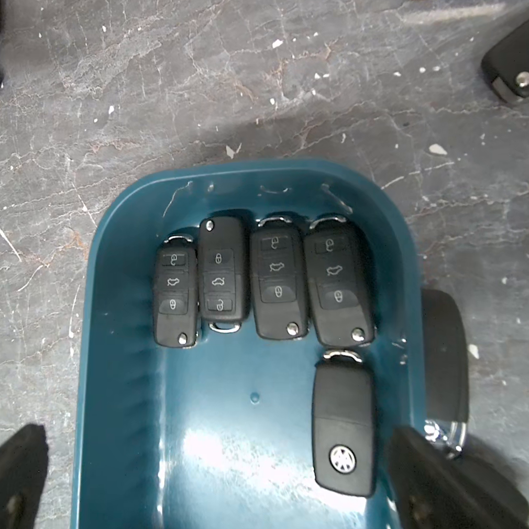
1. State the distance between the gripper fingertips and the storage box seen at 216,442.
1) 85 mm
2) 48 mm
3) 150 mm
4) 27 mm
3
